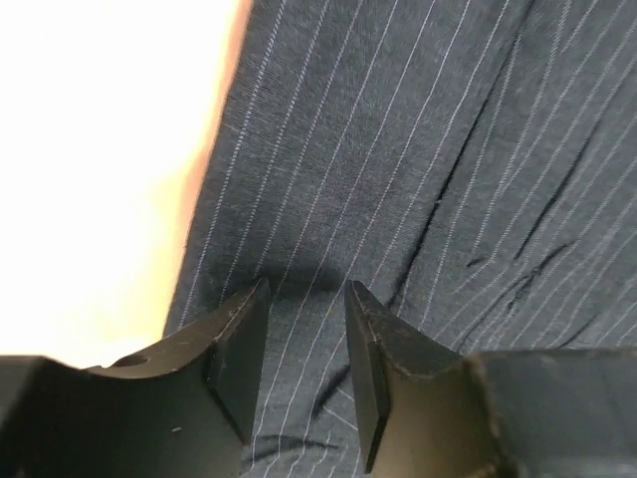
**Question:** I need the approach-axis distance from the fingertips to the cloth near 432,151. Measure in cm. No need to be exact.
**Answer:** 3 cm

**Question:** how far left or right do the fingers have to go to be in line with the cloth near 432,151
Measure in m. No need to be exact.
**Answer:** Right 0.05 m

